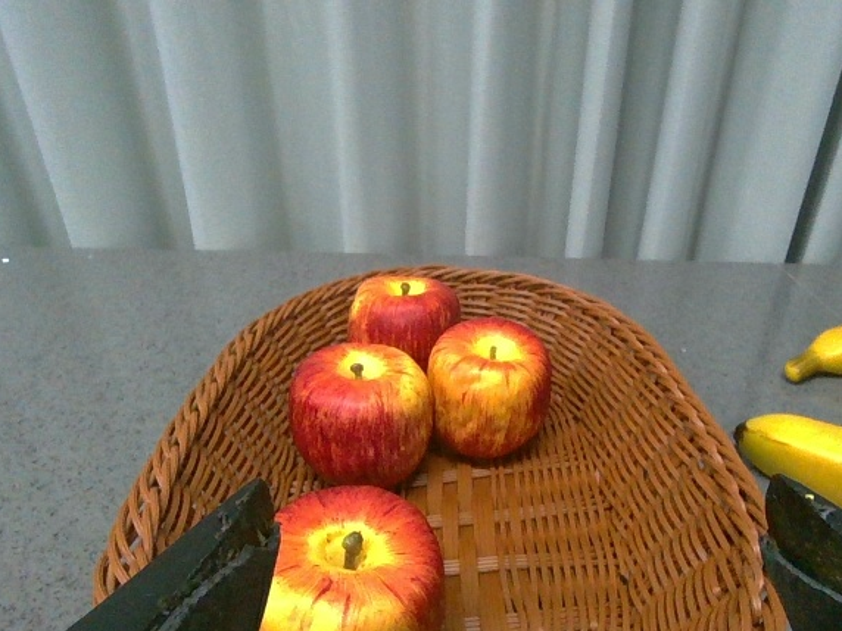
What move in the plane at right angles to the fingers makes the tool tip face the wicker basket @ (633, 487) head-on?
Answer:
0.076 metres right and 0.121 metres down
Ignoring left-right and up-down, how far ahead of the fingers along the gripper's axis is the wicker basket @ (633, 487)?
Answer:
0.134 metres
